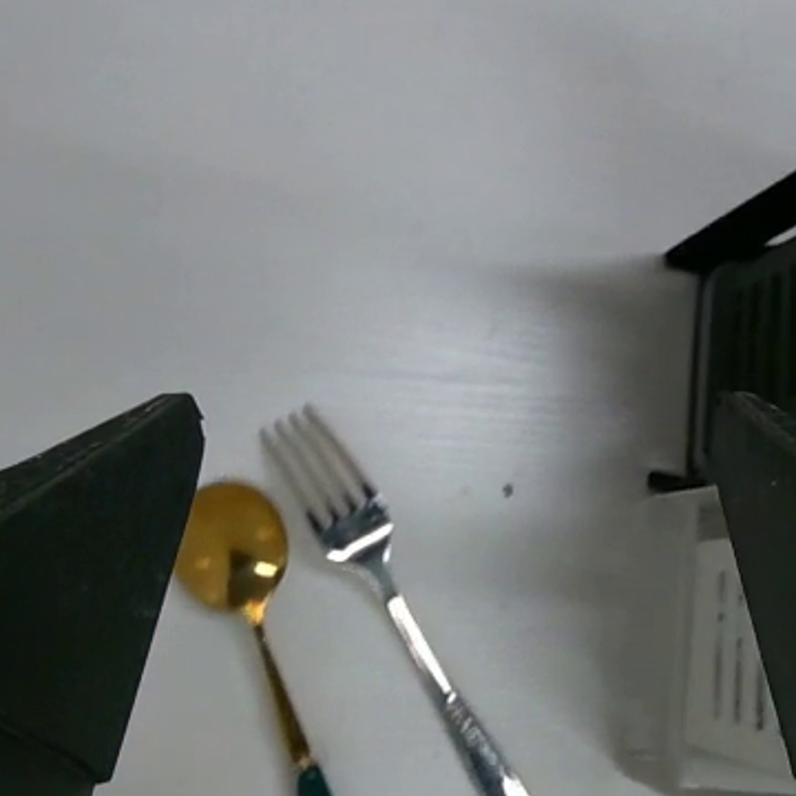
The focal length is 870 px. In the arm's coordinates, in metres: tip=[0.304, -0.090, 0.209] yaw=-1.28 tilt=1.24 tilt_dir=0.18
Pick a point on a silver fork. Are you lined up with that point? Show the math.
Silver fork: at (348, 514)
Spot straight below the gripper: (319, 523)
Error right in the image ~ 0.009 m
Error up in the image ~ 0.003 m
Image right, in the arm's axes = (cos(yaw), sin(yaw)) = (cos(-1.28), sin(-1.28)) = (0.287, -0.958)
Image up, in the arm's axes = (-sin(yaw), cos(yaw)) = (0.958, 0.287)
Move = error right * image right + error up * image up = 0.009 * (0.287, -0.958) + 0.003 * (0.958, 0.287) = (0.005, -0.008) m
New position = tip + move = (0.304, -0.090) + (0.005, -0.008) = (0.309, -0.098) m
Distance to move = sqrt(0.005**2 + (-0.008)**2) = 0.009 m
Lined up (within 0.02 m)? 0.009 < 0.02, so yes
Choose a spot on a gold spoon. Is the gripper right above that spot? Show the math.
Gold spoon: at (228, 569)
Spot straight below the gripper: (319, 523)
Error right in the image ~ -0.031 m
Error up in the image ~ -0.017 m
Image right, in the arm's axes = (cos(yaw), sin(yaw)) = (cos(-1.28), sin(-1.28)) = (0.287, -0.958)
Image up, in the arm's axes = (-sin(yaw), cos(yaw)) = (0.958, 0.287)
Move = error right * image right + error up * image up = -0.031 * (0.287, -0.958) + (-0.017) * (0.958, 0.287) = (-0.025, 0.025) m
New position = tip + move = (0.304, -0.090) + (-0.025, 0.025) = (0.279, -0.065) m
Distance to move = sqrt((-0.025)**2 + 0.025**2) = 0.035 m
Lined up (within 0.02 m)? 0.035 >= 0.02, so no
